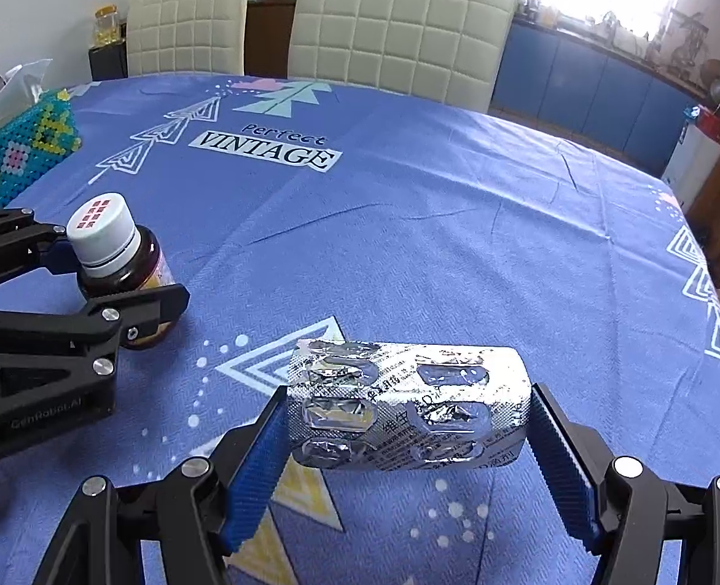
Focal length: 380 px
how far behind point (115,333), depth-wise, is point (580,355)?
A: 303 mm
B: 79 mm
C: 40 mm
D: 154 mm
B
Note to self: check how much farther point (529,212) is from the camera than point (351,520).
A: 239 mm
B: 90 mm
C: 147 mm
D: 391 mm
C
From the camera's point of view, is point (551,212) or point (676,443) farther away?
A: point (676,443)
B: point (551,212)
B
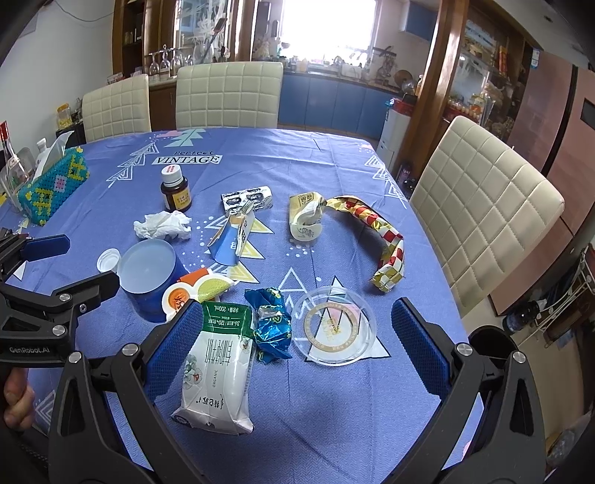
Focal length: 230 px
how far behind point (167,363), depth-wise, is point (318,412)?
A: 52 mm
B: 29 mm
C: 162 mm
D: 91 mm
D
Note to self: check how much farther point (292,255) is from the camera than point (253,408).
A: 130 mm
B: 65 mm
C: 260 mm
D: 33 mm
A
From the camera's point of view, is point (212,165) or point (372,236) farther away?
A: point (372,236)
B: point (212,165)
B
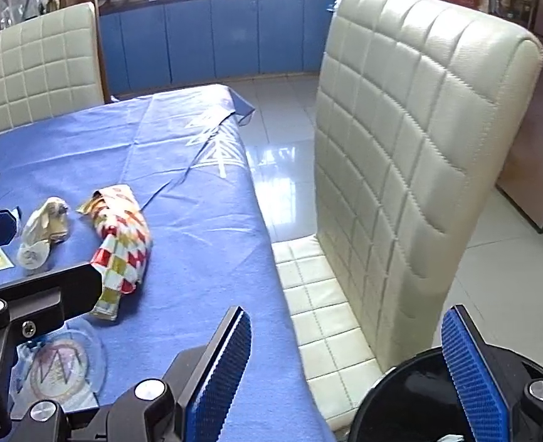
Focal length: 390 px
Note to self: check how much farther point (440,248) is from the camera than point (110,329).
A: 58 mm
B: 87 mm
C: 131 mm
A
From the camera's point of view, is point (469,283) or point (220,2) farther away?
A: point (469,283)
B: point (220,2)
B
